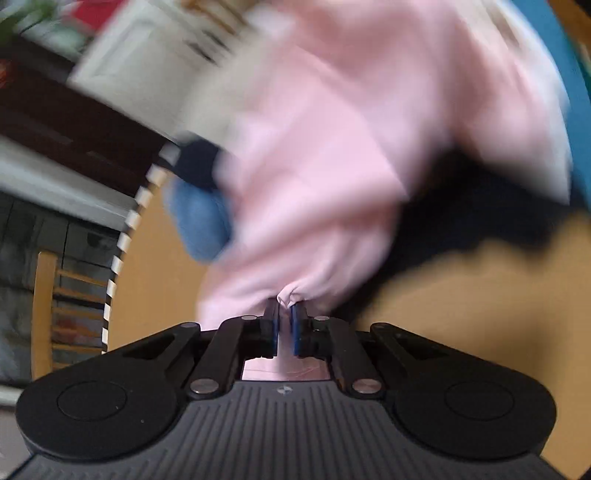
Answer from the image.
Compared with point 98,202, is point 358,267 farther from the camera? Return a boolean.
False
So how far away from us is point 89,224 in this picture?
1952mm
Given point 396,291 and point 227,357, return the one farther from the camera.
Point 396,291
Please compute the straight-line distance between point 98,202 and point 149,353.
2347mm
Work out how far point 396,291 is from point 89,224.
2537mm
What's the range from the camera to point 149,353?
71mm
